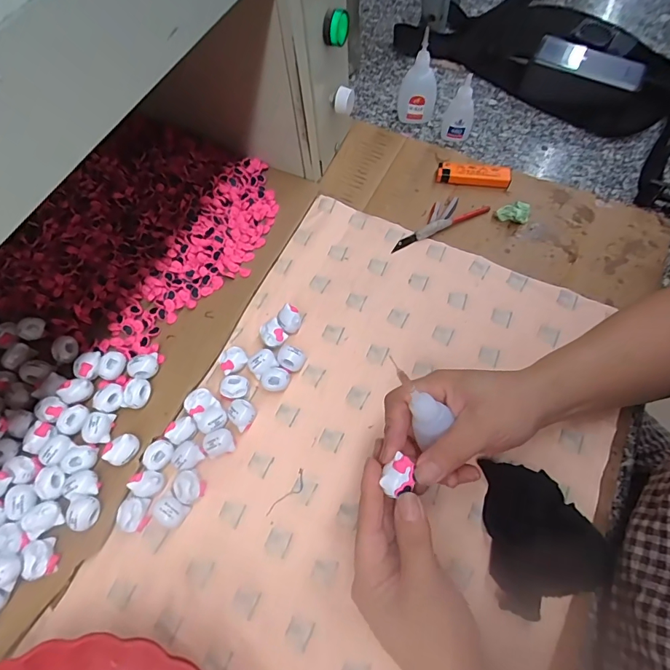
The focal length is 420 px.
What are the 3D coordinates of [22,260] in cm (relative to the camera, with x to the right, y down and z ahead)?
(-31.8, -7.6, 42.9)

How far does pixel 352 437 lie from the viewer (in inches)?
14.25

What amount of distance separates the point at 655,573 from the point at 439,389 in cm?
17.3

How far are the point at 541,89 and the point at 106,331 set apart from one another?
0.545 meters

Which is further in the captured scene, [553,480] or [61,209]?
[61,209]

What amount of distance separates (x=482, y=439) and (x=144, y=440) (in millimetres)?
267

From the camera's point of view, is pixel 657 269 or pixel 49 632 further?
pixel 657 269

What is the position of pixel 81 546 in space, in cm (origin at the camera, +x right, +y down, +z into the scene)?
(-19.1, 15.9, 31.8)

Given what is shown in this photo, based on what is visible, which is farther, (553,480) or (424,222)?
(424,222)

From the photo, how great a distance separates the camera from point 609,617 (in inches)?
11.37

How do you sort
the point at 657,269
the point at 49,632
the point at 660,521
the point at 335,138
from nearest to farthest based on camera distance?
1. the point at 660,521
2. the point at 49,632
3. the point at 657,269
4. the point at 335,138

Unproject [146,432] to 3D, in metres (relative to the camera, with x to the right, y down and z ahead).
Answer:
(-0.159, 0.082, 0.355)

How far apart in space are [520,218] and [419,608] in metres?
0.367

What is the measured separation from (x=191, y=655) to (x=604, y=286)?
470 mm

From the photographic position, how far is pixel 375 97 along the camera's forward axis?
543 millimetres

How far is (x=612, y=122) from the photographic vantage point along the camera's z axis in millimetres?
484

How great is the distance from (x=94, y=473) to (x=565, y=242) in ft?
1.584

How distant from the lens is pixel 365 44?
58.3cm

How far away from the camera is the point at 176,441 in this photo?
0.353 m

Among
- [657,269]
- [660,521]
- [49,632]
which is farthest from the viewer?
[657,269]

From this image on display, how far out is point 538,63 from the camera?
47.3 centimetres

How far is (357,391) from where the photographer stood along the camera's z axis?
380 mm

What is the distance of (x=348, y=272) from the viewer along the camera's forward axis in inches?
17.02
